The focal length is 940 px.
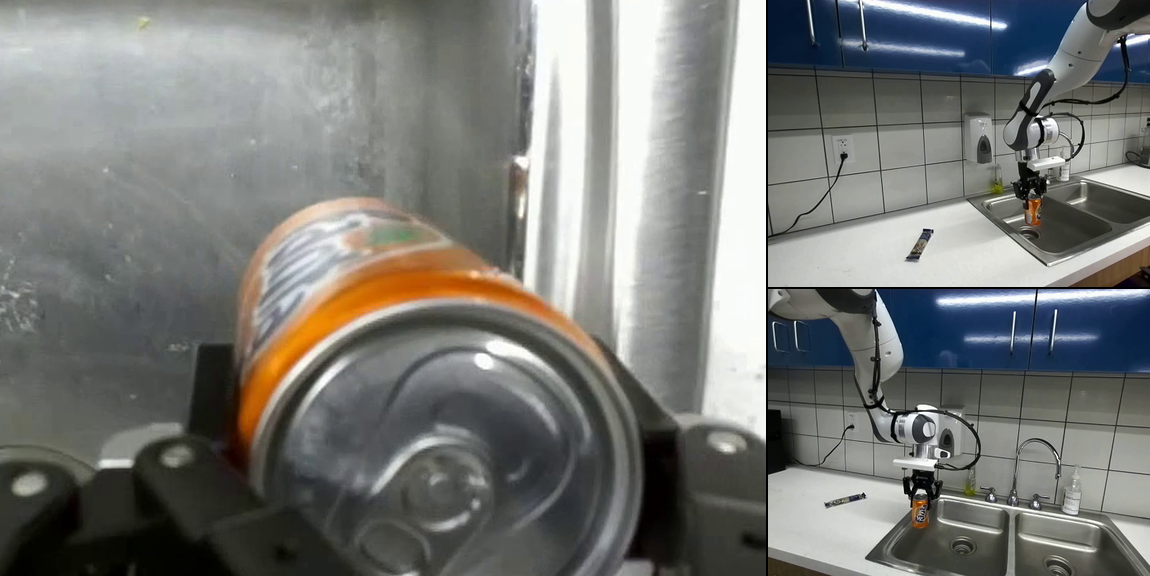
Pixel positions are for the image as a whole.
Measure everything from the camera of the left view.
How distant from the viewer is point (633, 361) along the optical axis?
272 millimetres

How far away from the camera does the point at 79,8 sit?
0.340 m

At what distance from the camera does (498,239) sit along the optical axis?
0.295 meters

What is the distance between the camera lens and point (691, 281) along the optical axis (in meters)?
0.275

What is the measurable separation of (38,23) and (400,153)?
14.5 centimetres

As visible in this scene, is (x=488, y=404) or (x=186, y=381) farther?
(x=186, y=381)

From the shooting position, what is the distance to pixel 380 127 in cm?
36.2

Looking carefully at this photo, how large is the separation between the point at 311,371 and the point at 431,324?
18 mm

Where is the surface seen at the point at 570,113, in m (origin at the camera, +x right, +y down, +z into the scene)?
(0.048, -0.046, 0.262)

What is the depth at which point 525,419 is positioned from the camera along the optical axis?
0.137 meters

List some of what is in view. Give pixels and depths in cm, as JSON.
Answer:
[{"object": "can", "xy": [439, 453], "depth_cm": 13.4}]

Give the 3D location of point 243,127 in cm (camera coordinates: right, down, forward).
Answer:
(-5.4, -6.2, 36.0)

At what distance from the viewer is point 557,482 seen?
0.455 feet

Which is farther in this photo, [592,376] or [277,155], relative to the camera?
[277,155]

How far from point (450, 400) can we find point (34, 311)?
0.272m

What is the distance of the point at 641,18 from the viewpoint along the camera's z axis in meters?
0.260

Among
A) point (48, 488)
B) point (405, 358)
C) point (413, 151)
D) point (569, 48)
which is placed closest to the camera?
point (48, 488)

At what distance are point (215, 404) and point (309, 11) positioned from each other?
0.811 feet
